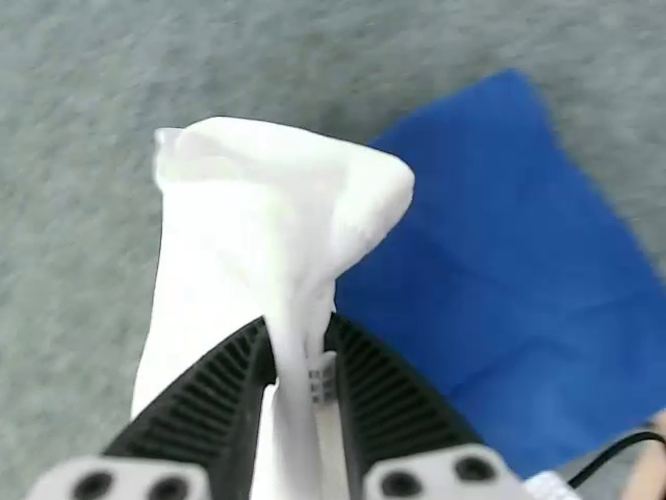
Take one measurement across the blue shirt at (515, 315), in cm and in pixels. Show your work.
True size ≈ 16.1 cm
Edge pixels: (388, 132), (604, 442)
Size in the image = √((604 − 388)² + (442 − 132)²) = 378 px
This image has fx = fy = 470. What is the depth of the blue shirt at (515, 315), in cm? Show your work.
Distance = focal length × true size ÷ size in the image = 470 × 16.1 ÷ 378 = 20.0 cm
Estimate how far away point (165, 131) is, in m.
0.251
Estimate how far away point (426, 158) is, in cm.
21.6
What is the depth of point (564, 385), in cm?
20.0
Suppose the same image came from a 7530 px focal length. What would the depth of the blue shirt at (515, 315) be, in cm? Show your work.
Distance = focal length × true size ÷ size in the image = 7530 × 16.1 ÷ 378 = 320.7 cm
